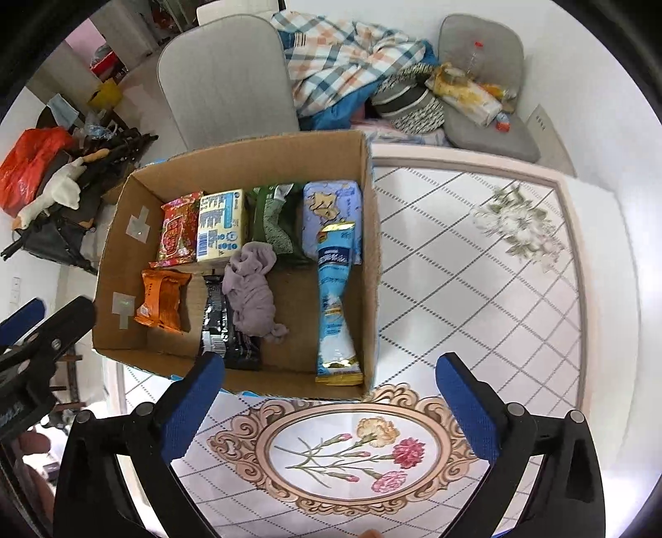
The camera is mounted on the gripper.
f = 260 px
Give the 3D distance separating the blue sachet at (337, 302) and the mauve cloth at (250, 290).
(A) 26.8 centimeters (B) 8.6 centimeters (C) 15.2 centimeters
(B)
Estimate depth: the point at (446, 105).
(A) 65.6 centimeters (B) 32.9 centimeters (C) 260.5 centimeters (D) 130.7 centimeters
(A)
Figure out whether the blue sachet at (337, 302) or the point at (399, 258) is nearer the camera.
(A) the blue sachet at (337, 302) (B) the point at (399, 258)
(A)
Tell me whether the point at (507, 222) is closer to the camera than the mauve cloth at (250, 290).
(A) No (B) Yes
(A)
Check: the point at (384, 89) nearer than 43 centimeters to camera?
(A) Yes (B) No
(B)
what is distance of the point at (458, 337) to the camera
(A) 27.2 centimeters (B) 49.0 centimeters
(A)
